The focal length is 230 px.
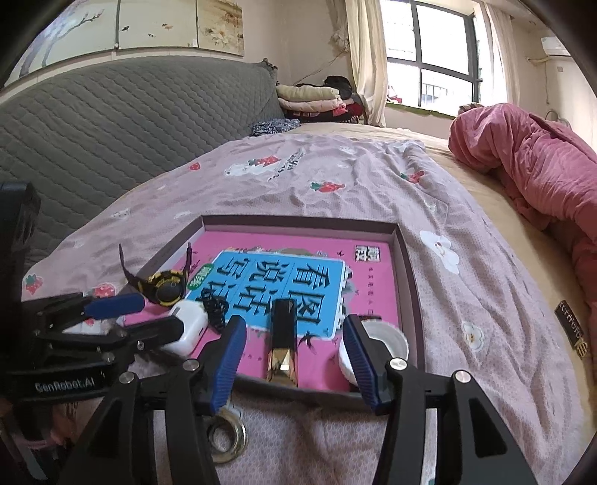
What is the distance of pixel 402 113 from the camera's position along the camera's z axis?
2.11m

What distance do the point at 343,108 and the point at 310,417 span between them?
6.551 ft

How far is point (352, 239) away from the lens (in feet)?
1.01

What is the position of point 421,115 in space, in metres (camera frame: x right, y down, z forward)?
(1.501, -1.747, 2.040)

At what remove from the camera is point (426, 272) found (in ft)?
0.81

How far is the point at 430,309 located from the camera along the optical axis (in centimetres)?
20.4

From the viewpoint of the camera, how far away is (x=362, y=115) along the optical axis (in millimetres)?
2003

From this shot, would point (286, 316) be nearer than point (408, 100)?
Yes

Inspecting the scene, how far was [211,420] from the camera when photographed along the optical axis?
0.460 feet

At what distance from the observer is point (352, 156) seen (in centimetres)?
62.2

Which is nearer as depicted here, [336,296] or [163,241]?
[336,296]

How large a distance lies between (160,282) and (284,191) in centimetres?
31.5

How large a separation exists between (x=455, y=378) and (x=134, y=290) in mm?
304

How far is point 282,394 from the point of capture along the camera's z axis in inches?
5.46

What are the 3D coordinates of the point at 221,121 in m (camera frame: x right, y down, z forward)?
(-0.395, -0.731, 0.991)

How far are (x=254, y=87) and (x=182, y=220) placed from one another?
136.2 cm

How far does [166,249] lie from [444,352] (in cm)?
34.8

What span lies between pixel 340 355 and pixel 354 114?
2147 mm

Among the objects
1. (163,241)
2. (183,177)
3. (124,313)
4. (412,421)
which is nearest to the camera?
(412,421)

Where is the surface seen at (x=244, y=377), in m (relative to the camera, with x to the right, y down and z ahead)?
(-0.034, 0.077, 0.134)

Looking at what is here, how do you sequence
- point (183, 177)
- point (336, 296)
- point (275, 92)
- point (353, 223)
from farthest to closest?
point (275, 92), point (183, 177), point (353, 223), point (336, 296)

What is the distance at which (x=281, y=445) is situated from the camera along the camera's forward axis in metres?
0.13

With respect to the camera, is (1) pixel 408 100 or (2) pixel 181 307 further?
(1) pixel 408 100
